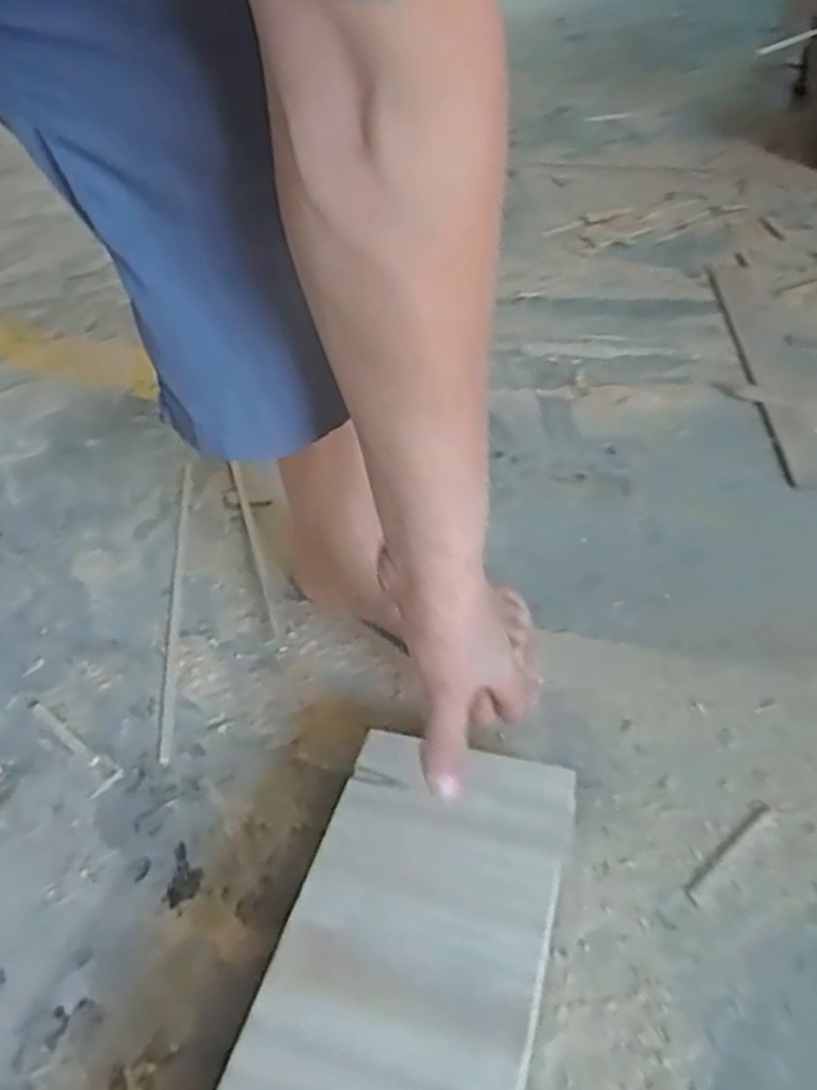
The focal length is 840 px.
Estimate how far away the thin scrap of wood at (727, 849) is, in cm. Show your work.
Edges: (763, 804), (687, 898)
Actual size ~ 8.0 cm
Size in pixels = sqrt((763 - 687)**2 + (898 - 804)**2) = 121 px
Distance = focal length * actual size / size in pixels = 840 * 8.0 / 121 = 55.5 cm
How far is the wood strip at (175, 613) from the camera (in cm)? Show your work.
Edges: (187, 461), (162, 766)
Actual size ~ 29.3 cm
Size in pixels = sqrt((187 - 162)**2 + (766 - 461)**2) = 306 px
Distance = focal length * actual size / size in pixels = 840 * 29.3 / 306 = 80.4 cm
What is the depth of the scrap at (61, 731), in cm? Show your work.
Edges: (31, 702), (92, 761)
Actual size ~ 6.9 cm
Size in pixels = sqrt((92 - 31)**2 + (761 - 702)**2) = 85 px
Distance = focal length * actual size / size in pixels = 840 * 6.9 / 85 = 68.2 cm
